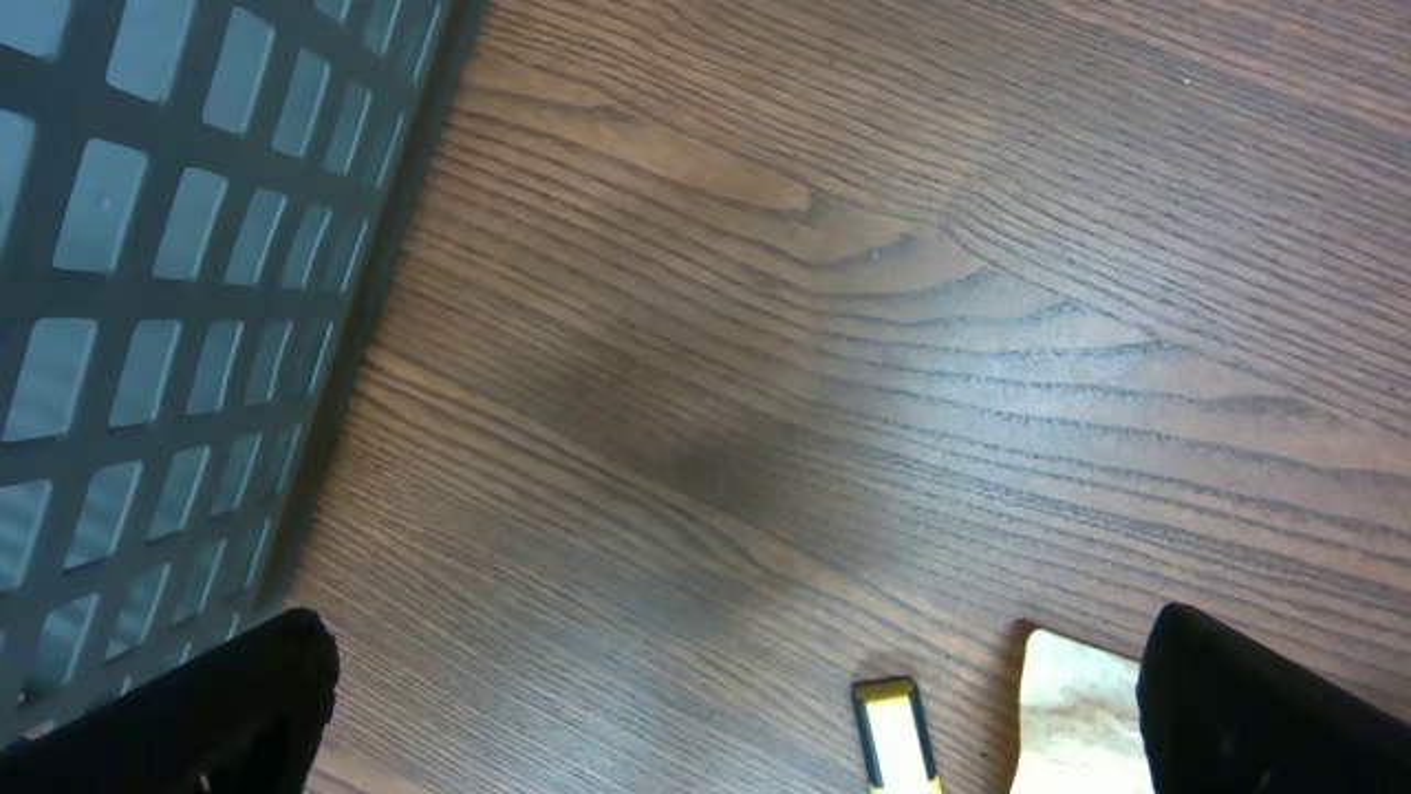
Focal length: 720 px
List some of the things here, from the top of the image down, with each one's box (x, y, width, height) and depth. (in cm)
- gray plastic basket: [0, 0, 481, 743], 16.6 cm
- beige cloth: [1010, 631, 143, 163], 25.8 cm
- black and yellow eraser: [853, 677, 88, 117], 26.2 cm

